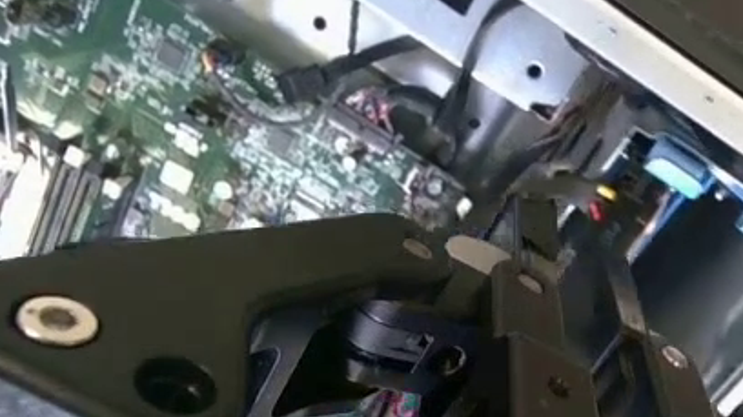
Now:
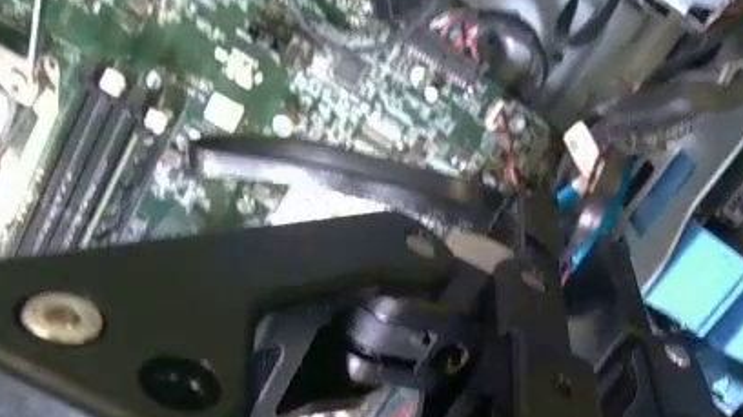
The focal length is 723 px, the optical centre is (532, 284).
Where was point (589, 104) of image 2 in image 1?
[512, 164]
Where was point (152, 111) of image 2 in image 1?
[107, 182]
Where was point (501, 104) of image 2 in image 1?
[416, 171]
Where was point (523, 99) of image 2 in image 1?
[441, 164]
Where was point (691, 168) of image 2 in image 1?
hidden
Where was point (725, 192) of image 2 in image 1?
hidden
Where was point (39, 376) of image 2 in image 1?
on the gripper
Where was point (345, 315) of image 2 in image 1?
on the gripper
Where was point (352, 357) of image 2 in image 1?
on the gripper
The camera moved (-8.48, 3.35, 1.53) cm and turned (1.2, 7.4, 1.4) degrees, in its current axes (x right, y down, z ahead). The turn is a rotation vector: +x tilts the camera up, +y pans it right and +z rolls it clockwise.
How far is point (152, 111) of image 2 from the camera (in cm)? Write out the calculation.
Same point in image 1: (107, 182)
Lens distortion: small
Without the rotation = (107, 182) rotated by (-1.2, -7.4, -1.4) degrees = (-31, 201)
Parallax in x = -31 − 152 = -183 px
Pixels from centre = -31 − 532 = -563 px
Depth = (focal length × move right − pixels from centre × move ahead) ÷ parallax = (723 × (-8.48) − (-563) × 1.53) ÷ (-183) = (-6131.04 − (-861.39)) ÷ (-183) = -5269.65 ÷ (-183) = 28.8 cm
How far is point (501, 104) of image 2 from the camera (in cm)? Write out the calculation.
Same point in image 1: (416, 171)
Lens distortion: small
Without the rotation = (416, 171) rotated by (-1.2, -7.4, -1.4) degrees = (315, 187)
Parallax in x = 315 − 501 = -186 px
Pixels from centre = 315 − 532 = -217 px
Depth = (focal length × move right − pixels from centre × move ahead) ÷ parallax = (723 × (-8.48) − (-217) × 1.53) ÷ (-186) = (-6131.04 − (-332.01)) ÷ (-186) = -5799.03 ÷ (-186) = 31.2 cm
